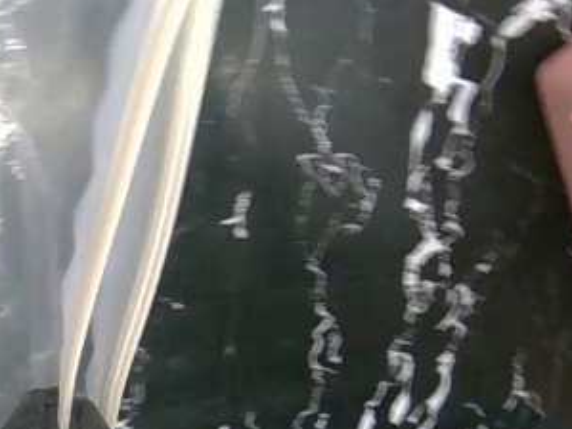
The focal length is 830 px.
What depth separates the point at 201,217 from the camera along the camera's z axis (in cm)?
26.9

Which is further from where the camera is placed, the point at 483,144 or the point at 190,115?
the point at 483,144

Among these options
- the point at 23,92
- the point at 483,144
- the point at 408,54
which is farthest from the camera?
the point at 483,144

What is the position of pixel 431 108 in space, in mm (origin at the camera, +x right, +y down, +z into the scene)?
(45, -34, 298)

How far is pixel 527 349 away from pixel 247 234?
0.16 meters

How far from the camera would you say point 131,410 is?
28.6 cm

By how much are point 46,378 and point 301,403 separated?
107 mm

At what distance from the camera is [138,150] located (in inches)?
9.75

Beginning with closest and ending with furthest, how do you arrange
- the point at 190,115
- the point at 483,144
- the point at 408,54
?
1. the point at 190,115
2. the point at 408,54
3. the point at 483,144

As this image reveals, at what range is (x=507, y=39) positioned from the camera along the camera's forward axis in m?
0.30

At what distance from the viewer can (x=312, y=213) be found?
291 mm

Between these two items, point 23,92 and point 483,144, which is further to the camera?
point 483,144

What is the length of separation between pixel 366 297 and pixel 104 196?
0.377 ft

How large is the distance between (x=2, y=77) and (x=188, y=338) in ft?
0.37

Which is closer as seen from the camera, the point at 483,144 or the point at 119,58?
the point at 119,58

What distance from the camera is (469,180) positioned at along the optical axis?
12.59 inches

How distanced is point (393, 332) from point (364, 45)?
11.5 centimetres

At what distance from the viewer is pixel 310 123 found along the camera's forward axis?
0.28 meters

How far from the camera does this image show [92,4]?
22.4 cm

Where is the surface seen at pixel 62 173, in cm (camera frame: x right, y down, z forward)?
(-6.5, -1.3, 23.8)

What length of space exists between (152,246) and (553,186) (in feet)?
0.53

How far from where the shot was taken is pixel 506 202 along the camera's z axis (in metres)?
0.33

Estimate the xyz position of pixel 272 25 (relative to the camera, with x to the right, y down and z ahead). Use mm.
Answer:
(-5, -54, 255)
